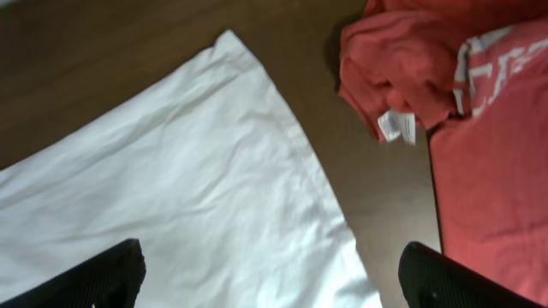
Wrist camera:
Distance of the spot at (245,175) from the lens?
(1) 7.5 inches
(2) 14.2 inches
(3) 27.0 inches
2
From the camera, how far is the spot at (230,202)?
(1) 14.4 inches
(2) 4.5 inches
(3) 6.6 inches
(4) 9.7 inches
1
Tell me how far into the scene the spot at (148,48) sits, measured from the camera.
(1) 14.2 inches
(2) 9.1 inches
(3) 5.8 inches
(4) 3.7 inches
1
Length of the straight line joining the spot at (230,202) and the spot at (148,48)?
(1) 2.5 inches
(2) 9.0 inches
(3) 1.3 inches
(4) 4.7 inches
2
